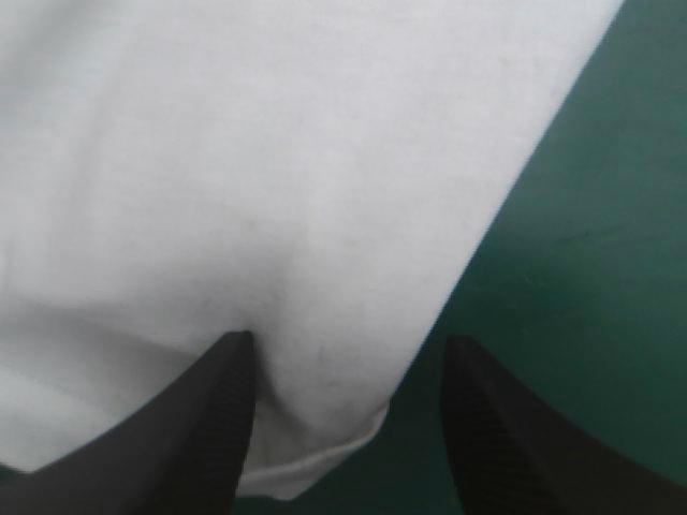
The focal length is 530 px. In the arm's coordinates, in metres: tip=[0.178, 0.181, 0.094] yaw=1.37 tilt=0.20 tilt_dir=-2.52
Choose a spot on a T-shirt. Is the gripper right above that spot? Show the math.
T-shirt: at (290, 172)
Spot straight below the gripper: (347, 372)
Gap right in the picture ≈ -0.015 m
Gap up in the picture ≈ 0.045 m
Picture right, in the arm's axes = (cos(yaw), sin(yaw)) = (cos(1.37), sin(1.37)) = (0.199, 0.980)
Picture up, in the arm's axes = (-sin(yaw), cos(yaw)) = (-0.980, 0.199)
Move = gap right × picture right + gap up × picture up = -0.015 × (0.199, 0.980) + 0.045 × (-0.980, 0.199) = (-0.047, -0.006) m
Target = tip + move = (0.178, 0.181) + (-0.047, -0.006) = (0.131, 0.175) m
Length of the move = √((-0.047)² + (-0.006)²) = 0.047 m
Lined up (within 0.02 m)? 0.047 ≥ 0.02, so no
